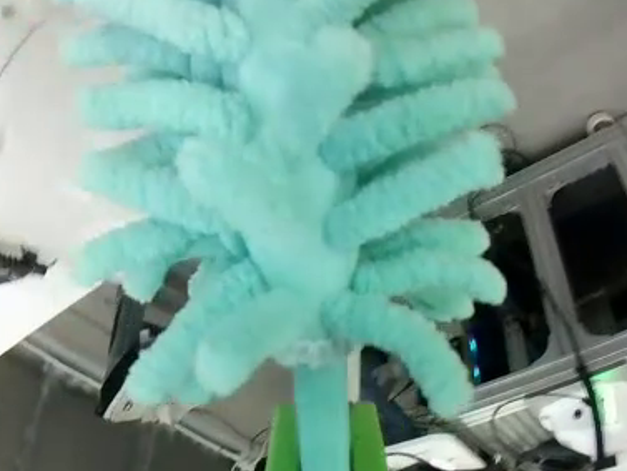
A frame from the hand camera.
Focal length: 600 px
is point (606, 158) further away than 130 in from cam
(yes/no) No.
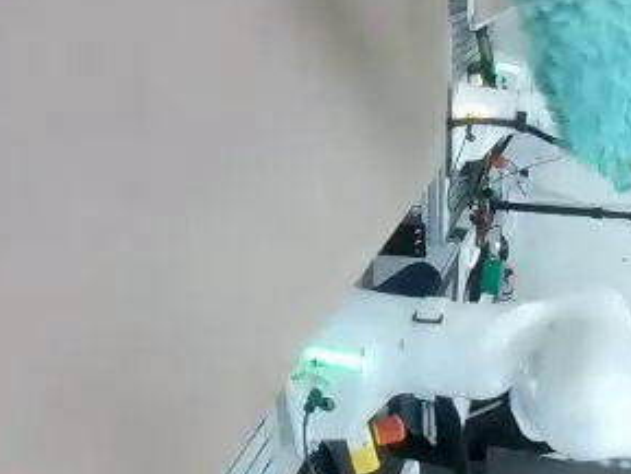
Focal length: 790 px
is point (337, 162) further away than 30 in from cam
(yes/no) No.
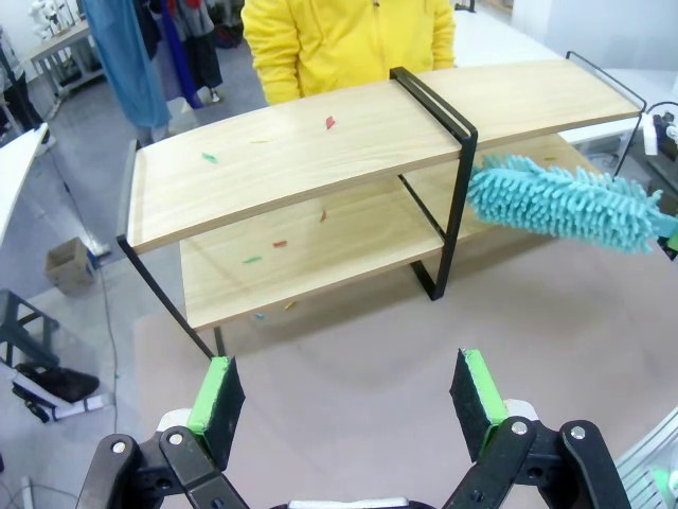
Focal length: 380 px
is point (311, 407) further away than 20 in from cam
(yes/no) Yes.
